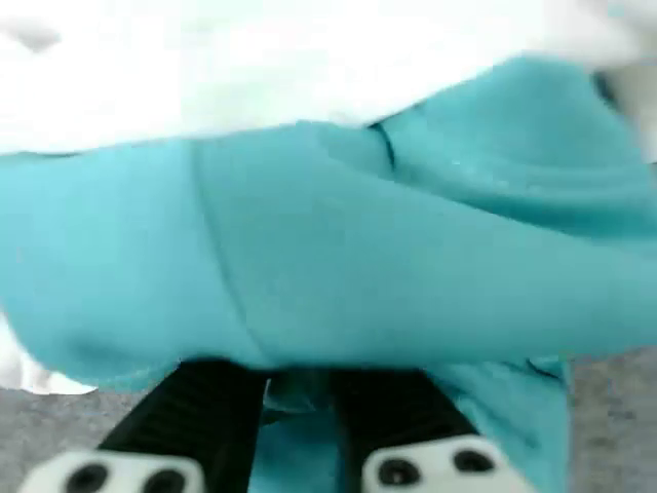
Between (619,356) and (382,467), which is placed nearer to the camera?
(382,467)

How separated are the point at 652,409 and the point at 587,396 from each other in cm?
2.6

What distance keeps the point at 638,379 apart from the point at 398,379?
0.106 metres

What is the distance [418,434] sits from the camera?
8.2 centimetres

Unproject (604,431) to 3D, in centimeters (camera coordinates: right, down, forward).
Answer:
(10.0, 6.7, 16.3)

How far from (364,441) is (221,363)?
0.125 feet

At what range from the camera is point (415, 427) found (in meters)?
0.084

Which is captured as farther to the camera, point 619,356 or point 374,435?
point 619,356

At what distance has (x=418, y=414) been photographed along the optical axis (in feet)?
0.286

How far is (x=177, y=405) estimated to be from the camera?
9.0cm

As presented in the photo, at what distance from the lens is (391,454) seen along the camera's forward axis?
74 mm

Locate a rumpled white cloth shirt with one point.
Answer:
(258, 72)

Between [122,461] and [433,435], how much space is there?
0.051 metres

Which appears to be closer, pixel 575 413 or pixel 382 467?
pixel 382 467

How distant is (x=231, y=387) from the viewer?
0.096m

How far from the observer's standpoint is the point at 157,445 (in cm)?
8.0

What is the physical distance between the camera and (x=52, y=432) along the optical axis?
0.528ft

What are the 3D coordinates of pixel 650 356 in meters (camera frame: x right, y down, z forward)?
(0.106, 0.037, 0.149)
